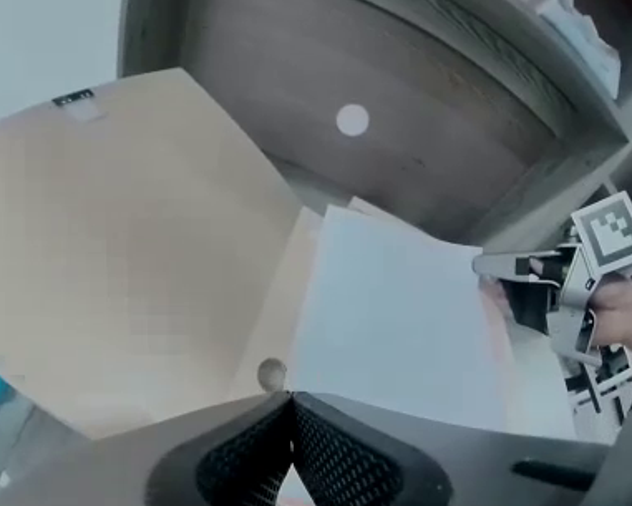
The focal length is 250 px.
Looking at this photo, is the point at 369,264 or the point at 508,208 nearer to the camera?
the point at 369,264

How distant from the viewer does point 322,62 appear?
324mm

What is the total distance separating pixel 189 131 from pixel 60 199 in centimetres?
14.8

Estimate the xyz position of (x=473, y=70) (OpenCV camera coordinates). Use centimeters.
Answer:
(22.9, -26.1, 29.0)

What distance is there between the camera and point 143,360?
0.381 feet

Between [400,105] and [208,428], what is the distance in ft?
1.42

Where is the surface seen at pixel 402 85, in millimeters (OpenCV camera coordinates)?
(131, -247, 330)

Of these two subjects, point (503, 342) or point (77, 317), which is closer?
point (77, 317)

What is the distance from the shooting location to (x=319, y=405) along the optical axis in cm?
9.1

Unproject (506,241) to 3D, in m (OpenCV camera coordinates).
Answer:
(0.313, -0.022, 0.365)

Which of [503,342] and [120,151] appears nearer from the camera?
[120,151]

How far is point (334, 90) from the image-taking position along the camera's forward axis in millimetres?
351

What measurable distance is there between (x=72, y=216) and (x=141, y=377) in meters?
0.10

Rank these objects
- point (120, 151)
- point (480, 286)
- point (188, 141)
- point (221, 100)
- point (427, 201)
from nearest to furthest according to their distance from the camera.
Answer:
point (120, 151)
point (188, 141)
point (480, 286)
point (221, 100)
point (427, 201)

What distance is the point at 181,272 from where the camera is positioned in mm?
161

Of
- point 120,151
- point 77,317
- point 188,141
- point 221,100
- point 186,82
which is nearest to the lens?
point 77,317

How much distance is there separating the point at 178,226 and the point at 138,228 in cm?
3.2

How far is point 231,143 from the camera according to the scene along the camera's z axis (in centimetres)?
26.5

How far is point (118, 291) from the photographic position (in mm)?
119

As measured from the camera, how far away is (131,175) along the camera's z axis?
15.2 centimetres

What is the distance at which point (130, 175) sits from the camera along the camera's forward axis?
5.96 inches

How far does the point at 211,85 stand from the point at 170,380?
0.44 metres
